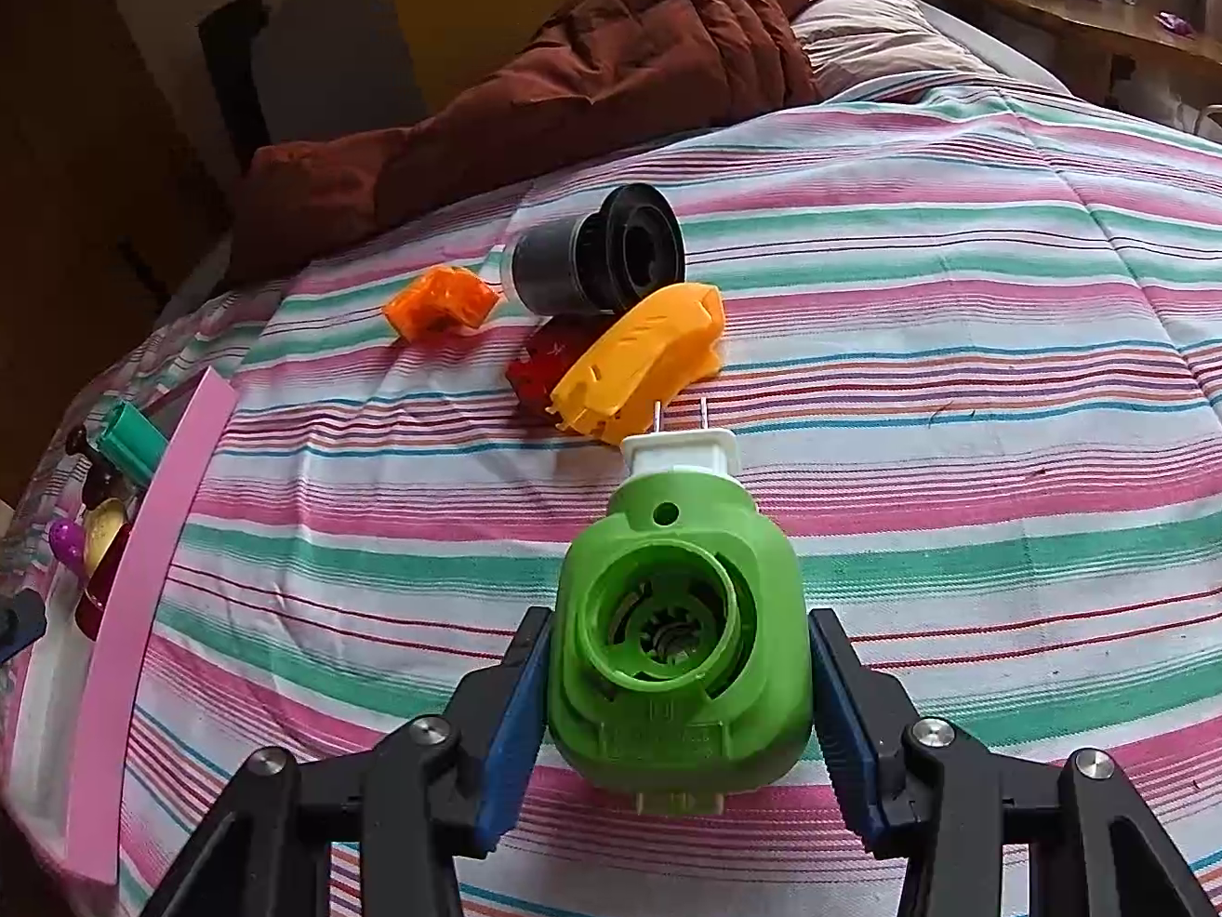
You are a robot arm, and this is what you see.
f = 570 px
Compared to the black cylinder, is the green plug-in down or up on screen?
down

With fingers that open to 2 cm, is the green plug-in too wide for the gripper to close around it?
yes

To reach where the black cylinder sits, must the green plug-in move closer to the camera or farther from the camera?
farther

